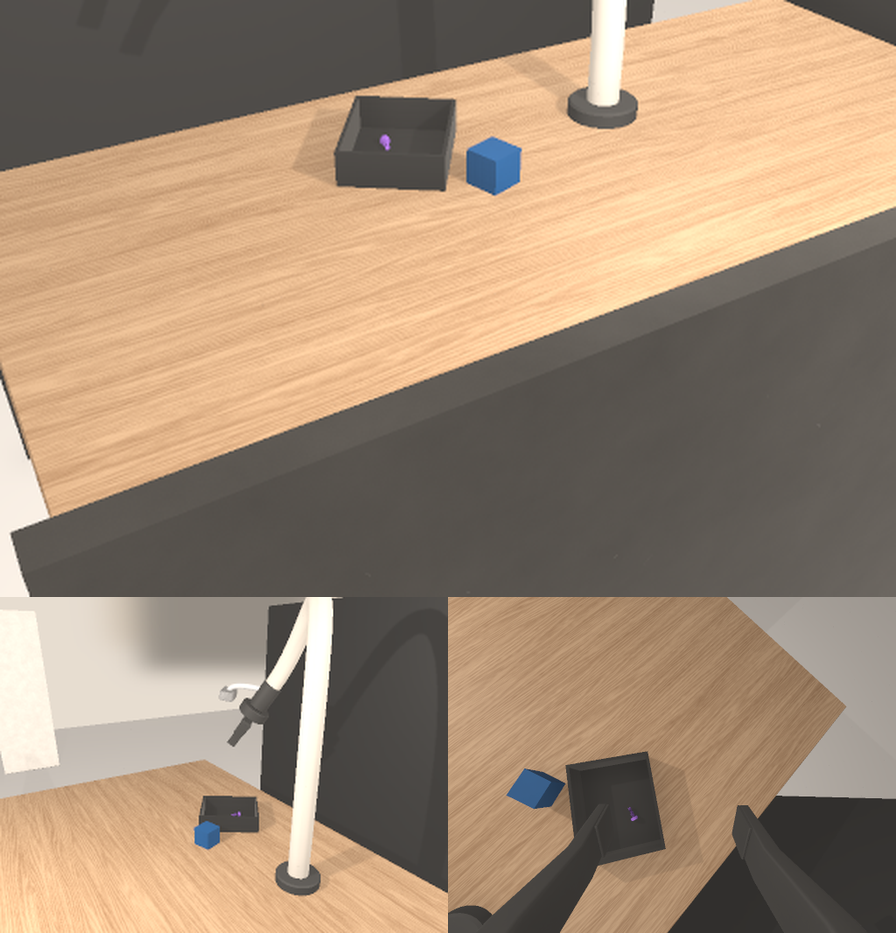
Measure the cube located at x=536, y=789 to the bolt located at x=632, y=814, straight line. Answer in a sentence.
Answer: That's roughly 0.145 m.
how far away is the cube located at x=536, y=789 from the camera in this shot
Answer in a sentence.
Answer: It's 0.253 m away.
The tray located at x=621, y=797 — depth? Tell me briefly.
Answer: Looks like 0.303 m.
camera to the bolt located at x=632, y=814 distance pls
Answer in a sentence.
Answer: The bolt located at x=632, y=814 sits about 0.293 m away.
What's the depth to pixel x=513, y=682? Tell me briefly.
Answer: Somewhere near 0.317 m.
